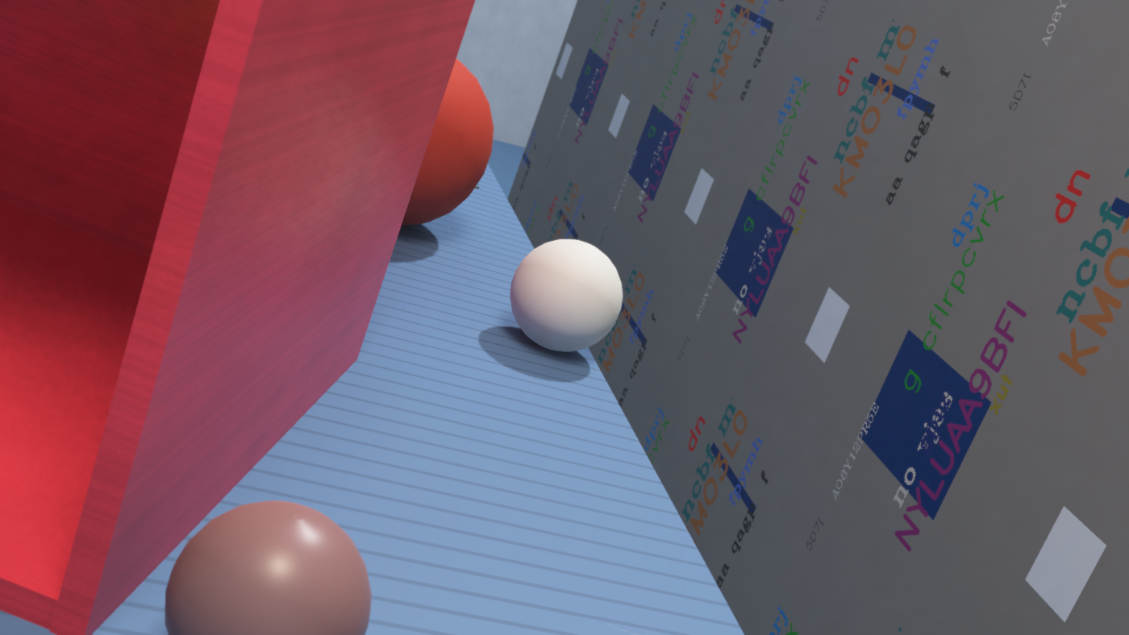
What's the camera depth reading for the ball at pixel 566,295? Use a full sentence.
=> In camera coordinates, the ball at pixel 566,295 has a depth of 0.452 m.
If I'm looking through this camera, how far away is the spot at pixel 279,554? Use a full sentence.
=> The scene depth at the spot at pixel 279,554 is 0.225 m.
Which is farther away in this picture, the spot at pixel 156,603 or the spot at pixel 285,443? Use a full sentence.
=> Comparing the spot at pixel 156,603 with the spot at pixel 285,443, the object at greater depth is the spot at pixel 285,443.
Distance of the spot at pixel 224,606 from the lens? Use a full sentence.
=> The depth of the spot at pixel 224,606 is 0.221 m.
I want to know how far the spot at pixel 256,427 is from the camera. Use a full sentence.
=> The spot at pixel 256,427 lies at roughly 0.308 m from the camera.
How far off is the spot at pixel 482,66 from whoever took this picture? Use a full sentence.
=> The z-distance from the camera to the spot at pixel 482,66 is 3.776 m.
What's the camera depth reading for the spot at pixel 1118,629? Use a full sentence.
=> Along the camera's viewing axis, the spot at pixel 1118,629 is 0.604 m out.
